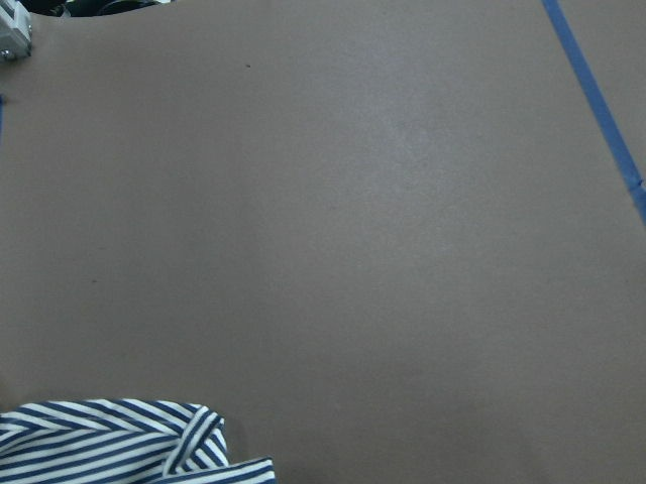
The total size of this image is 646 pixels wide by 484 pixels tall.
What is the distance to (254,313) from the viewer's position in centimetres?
26.7

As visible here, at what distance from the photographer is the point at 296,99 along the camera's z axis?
1.040 feet

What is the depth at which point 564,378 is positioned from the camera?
0.240 meters

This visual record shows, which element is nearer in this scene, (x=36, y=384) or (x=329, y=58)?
(x=36, y=384)

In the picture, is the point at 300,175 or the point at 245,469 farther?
the point at 300,175

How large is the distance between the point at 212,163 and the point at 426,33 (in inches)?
6.85

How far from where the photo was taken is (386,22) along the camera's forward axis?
33.3 cm

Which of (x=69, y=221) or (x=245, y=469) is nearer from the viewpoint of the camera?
(x=245, y=469)

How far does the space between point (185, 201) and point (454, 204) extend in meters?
0.167

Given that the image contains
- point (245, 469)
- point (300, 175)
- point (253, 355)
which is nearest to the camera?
point (245, 469)

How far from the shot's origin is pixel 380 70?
1.048ft

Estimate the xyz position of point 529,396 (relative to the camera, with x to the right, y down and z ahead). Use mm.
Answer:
(105, 80, 238)

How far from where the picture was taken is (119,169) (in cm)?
31.0

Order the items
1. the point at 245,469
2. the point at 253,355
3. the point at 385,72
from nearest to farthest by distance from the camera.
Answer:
1. the point at 245,469
2. the point at 253,355
3. the point at 385,72

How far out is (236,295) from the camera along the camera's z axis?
0.893ft

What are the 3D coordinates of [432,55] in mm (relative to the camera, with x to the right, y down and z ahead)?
(74, -126, 319)

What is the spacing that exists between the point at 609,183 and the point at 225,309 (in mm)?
237

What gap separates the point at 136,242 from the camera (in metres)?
0.290

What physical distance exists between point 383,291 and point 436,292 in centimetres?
3.0

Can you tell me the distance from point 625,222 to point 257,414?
232 millimetres

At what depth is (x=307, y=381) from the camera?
0.251 metres

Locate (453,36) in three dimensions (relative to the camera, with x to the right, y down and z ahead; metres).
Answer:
(0.090, -0.141, 0.323)

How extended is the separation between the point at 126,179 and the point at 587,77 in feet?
1.011
